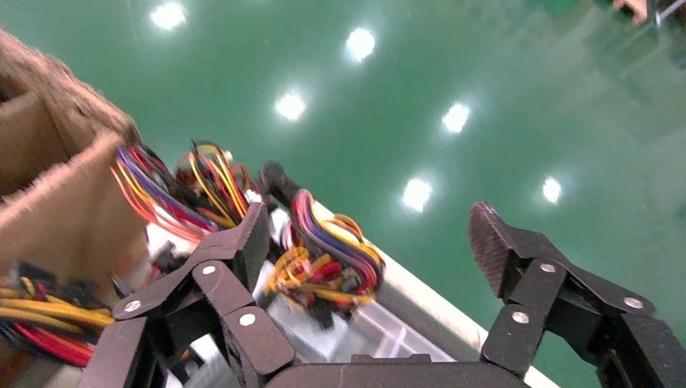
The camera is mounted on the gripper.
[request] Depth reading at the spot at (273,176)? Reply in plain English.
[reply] Close to 41.0 cm.
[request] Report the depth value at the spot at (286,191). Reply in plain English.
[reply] About 42.0 cm.
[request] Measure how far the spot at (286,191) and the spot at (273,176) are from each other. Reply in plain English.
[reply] Roughly 2.4 cm.
